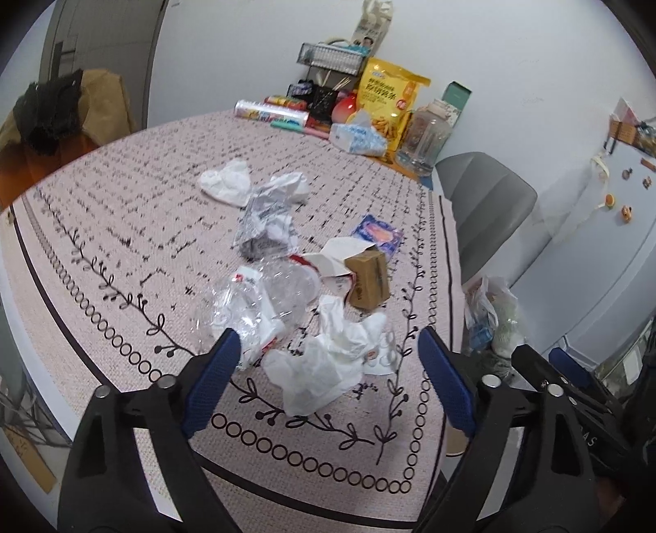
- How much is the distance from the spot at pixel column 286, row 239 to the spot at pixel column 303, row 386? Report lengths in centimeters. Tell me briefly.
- ~12 cm
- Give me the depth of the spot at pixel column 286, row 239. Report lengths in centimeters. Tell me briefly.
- Approximately 22 cm.
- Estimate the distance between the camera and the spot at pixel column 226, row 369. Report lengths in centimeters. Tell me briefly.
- Around 9 cm.
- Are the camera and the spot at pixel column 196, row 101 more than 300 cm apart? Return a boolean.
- false
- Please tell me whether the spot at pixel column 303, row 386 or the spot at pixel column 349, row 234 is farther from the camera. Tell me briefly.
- The spot at pixel column 349, row 234.
